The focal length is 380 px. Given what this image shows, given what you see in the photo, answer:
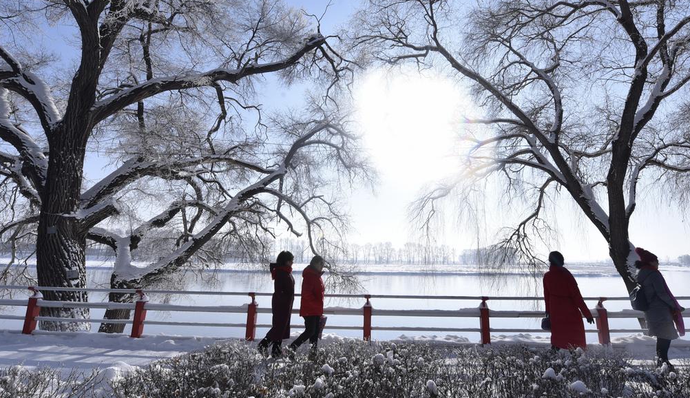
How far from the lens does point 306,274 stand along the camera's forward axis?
6.28m

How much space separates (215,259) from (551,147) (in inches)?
475

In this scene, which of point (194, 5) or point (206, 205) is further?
point (206, 205)

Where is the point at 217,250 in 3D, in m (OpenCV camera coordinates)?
(-4.78, 2.02, 14.91)

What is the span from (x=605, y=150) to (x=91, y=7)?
14699mm

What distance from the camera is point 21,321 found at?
2276cm

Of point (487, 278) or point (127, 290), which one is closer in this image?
point (127, 290)

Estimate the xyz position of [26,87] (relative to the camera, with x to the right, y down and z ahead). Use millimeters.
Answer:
(-8016, -2787, 10489)

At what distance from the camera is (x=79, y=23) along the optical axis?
1071 cm

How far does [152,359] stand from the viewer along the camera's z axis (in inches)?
256

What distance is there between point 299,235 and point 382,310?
6.22 meters

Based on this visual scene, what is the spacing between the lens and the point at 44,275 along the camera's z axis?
9.50 meters

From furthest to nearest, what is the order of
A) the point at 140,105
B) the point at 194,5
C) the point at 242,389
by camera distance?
the point at 140,105 → the point at 194,5 → the point at 242,389

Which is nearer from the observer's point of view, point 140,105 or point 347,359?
point 347,359

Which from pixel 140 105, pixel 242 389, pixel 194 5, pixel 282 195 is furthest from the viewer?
pixel 140 105

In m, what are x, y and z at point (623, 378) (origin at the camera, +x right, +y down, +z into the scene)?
(2.97, 1.92, 3.77)

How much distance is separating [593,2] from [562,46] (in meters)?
1.31

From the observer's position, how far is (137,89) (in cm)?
1089

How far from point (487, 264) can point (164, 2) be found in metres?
10.8

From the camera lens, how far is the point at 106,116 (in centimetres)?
1133

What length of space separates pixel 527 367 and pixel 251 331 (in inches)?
216

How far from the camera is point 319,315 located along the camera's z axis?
20.2 feet

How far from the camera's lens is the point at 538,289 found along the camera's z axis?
10.8 metres
